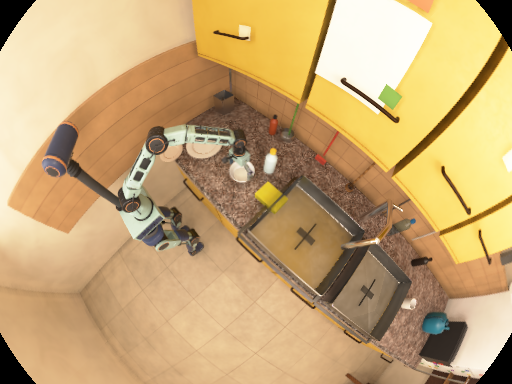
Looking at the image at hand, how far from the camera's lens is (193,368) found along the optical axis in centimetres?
114.8

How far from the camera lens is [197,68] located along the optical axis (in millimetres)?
944

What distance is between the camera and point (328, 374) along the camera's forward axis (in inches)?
45.29

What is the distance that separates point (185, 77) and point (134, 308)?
2344 mm

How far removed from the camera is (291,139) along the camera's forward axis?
1200 millimetres

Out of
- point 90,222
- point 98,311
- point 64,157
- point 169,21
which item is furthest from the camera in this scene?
point 98,311

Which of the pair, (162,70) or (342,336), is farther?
(342,336)

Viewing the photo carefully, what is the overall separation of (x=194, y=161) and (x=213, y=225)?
96.2 centimetres

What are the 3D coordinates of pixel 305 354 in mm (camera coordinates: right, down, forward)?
(548, 1798, 1302)

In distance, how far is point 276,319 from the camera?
1.49 metres

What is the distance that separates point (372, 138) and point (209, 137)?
617 millimetres

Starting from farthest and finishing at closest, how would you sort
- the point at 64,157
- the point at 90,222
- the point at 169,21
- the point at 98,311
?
the point at 98,311 > the point at 90,222 > the point at 169,21 > the point at 64,157

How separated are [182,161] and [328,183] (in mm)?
986

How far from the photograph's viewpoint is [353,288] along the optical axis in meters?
0.82

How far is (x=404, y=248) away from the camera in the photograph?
0.93 m

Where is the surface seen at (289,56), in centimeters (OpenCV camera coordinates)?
(12.5, -50.6, 51.4)

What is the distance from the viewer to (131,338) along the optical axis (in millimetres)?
1185

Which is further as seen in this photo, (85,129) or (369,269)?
(369,269)

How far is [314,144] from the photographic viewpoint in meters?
1.18

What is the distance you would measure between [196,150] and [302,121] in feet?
2.47

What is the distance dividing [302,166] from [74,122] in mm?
1434

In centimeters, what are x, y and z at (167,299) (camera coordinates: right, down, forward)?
(-95.5, 115.9, 148.5)
